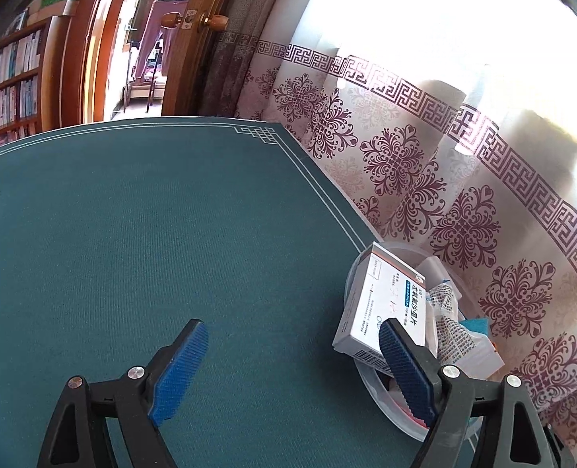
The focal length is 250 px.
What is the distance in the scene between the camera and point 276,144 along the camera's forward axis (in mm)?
418

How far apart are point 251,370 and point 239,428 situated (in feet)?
0.14

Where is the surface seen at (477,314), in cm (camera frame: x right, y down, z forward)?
(24.8, 10.1, 23.7)

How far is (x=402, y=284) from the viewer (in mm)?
178

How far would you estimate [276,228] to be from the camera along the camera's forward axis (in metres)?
0.26

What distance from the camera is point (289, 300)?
0.20 metres

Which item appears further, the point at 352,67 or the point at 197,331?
the point at 352,67

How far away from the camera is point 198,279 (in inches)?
7.42

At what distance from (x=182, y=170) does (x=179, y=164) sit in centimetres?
1.7

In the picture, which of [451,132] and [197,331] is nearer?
[197,331]

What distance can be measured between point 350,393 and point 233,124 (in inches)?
17.90

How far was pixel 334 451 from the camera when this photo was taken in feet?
0.39

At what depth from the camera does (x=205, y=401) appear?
12.4 cm

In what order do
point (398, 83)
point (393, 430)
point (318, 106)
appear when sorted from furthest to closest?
point (318, 106) > point (398, 83) > point (393, 430)

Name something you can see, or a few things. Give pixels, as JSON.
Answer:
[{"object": "white medicine box", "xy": [385, 312]}]

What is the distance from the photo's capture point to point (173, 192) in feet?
0.82

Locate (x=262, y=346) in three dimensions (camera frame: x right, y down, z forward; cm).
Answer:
(-2.0, 8.2, 16.7)

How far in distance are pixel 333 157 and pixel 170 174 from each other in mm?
276
